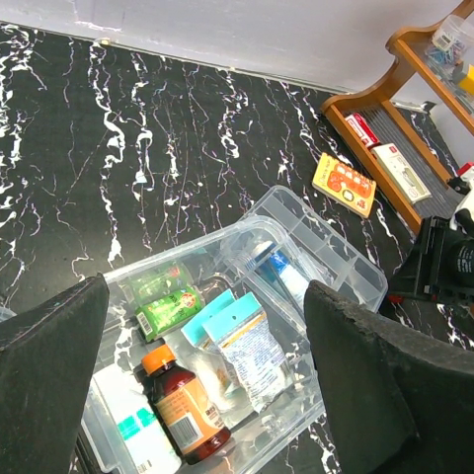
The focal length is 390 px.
Does the orange-capped brown bottle come in narrower than 3 in?
[A] Yes [B] No
A
To move the orange cap at column 161, row 355 onto the spot where the orange-capped brown bottle at column 192, row 419 is, which way and how far in camera left/right, up/down and forward/back?
[A] right 1.1 in, down 1.8 in and back 1.1 in [B] right 1.1 in, up 1.8 in and back 1.1 in [C] left 1.1 in, down 1.8 in and back 1.1 in [D] left 1.1 in, up 1.8 in and back 1.1 in
A
